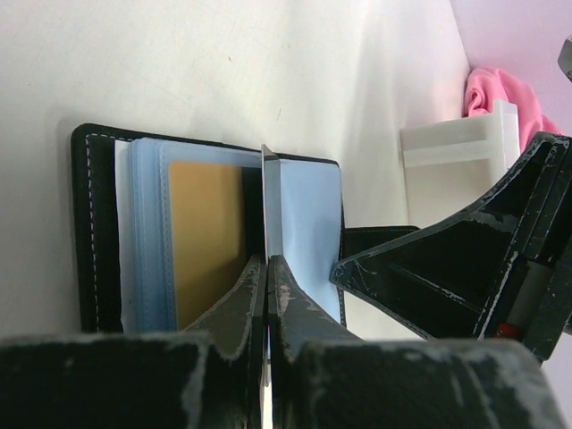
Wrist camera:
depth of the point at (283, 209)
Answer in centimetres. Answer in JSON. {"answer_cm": 18.7}
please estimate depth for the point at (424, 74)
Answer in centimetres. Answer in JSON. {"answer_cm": 40.9}
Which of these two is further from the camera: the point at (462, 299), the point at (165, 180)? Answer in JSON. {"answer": "point at (462, 299)"}
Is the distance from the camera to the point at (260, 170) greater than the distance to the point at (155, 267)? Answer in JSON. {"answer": true}
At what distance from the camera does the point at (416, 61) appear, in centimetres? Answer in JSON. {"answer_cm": 38.8}
